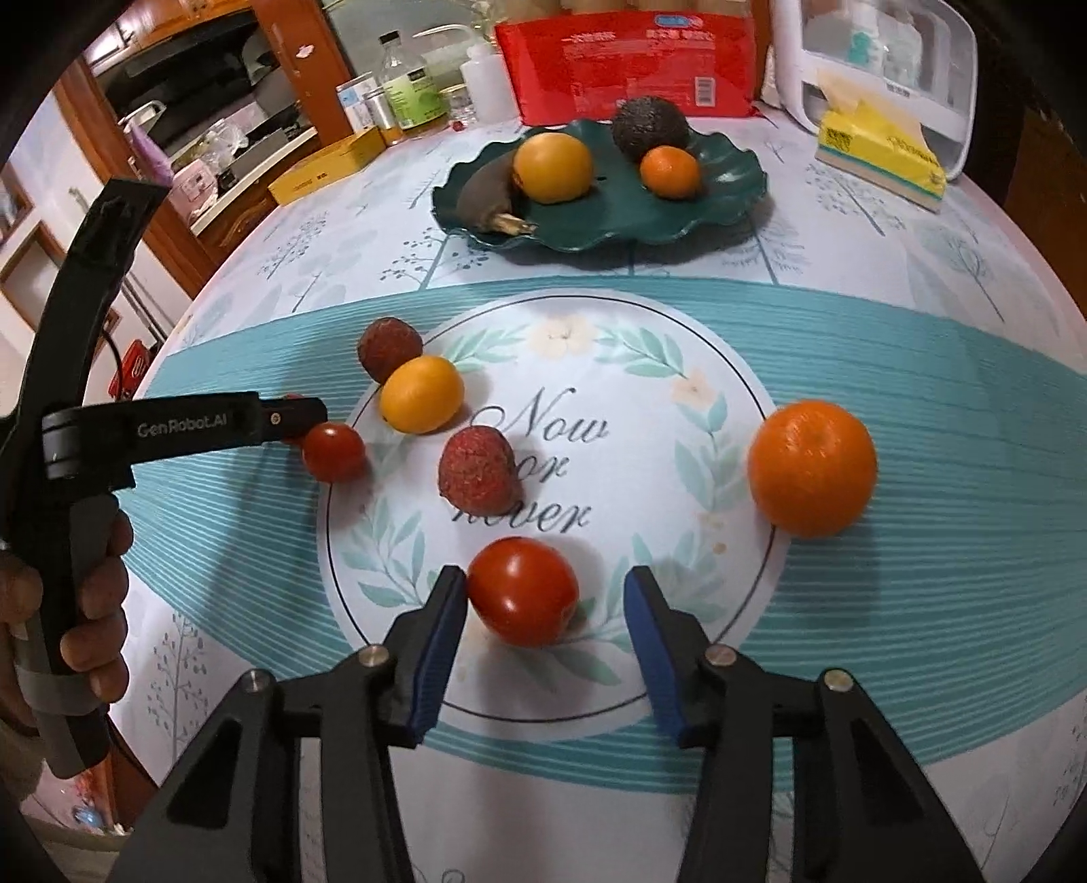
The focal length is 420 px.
> Not the pixel distance, the real one: how far is the yellow fruit at (422, 394) from the orange at (812, 468)? Answer in cm. A rough figure will do. Digits only.
14
> Not the pixel distance, the real one: how far is the printed white circle at (679, 354) from the lychee at (475, 471)? Answer in cm. A rough figure will do. Digits only.
10
> Not the pixel distance, the real one: how far is the green plate at (719, 197) from the brown fruit at (388, 348)? Answer in cm. A rough figure will do. Digits only.
22
> What width must the gripper clear to close on the lychee? Answer in cm. A rough figure will do. Digits only.
3
